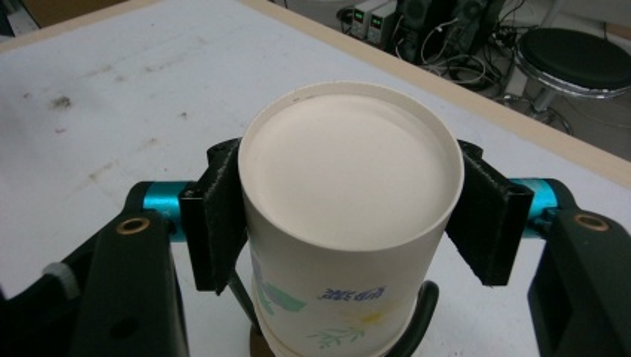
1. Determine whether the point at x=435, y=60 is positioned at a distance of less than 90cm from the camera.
no
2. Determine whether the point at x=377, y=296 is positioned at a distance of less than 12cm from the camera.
yes
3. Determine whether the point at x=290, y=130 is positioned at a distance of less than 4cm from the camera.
no
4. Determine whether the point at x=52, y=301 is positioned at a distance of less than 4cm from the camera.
no
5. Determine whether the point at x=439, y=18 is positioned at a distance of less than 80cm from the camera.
no
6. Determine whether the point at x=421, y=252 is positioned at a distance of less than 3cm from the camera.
no
